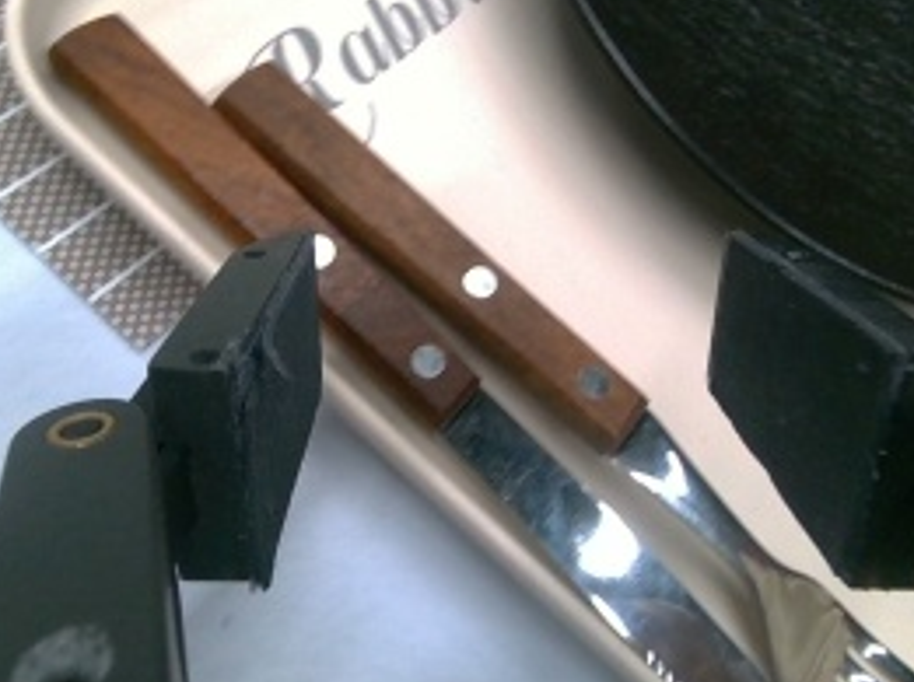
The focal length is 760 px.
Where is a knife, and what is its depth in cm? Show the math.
Location: (369, 302)
Opposite edges: (393, 390), (442, 341)
Apparent size = sqrt((442 - 393)^2 + (390 - 341)^2) = 69 px
Real size: about 1.2 cm
Distance from the camera = focal length * real size / apparent size = 760 * 1.2 / 69 = 13.2 cm
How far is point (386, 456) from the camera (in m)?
0.128
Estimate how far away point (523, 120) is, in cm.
17.7
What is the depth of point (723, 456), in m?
0.160
